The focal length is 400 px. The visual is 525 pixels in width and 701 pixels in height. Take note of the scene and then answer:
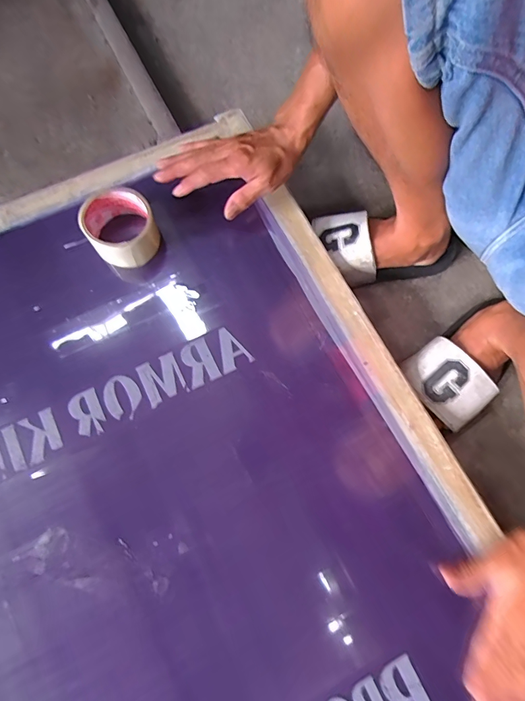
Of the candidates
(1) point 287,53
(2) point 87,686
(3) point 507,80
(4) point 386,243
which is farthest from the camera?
(1) point 287,53

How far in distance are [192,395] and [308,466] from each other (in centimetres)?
15.8

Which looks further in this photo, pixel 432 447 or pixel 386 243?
pixel 386 243

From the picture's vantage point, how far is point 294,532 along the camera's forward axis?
1.457ft

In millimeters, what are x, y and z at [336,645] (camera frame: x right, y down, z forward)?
(75, 299, 407)

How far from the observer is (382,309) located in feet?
1.964

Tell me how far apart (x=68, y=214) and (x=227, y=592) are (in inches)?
19.52

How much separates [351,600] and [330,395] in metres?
0.218

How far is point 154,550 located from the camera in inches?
16.88

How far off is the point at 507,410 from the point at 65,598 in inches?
23.12

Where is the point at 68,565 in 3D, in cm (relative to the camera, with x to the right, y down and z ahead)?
(-20.4, 22.6, 42.0)

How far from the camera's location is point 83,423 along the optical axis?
0.460 metres

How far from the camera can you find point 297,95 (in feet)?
1.545

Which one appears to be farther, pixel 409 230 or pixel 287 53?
pixel 287 53

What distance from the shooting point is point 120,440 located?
456mm

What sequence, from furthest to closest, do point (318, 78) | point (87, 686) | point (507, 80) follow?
point (318, 78) > point (87, 686) > point (507, 80)

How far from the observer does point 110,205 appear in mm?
511

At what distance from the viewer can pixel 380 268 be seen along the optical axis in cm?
56.1

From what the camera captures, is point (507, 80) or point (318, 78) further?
point (318, 78)

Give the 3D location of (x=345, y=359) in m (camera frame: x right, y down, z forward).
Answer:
(0.102, 0.011, 0.491)

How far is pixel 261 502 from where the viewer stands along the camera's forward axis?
44.9cm

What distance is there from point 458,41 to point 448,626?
496 millimetres

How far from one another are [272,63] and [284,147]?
1.137 ft
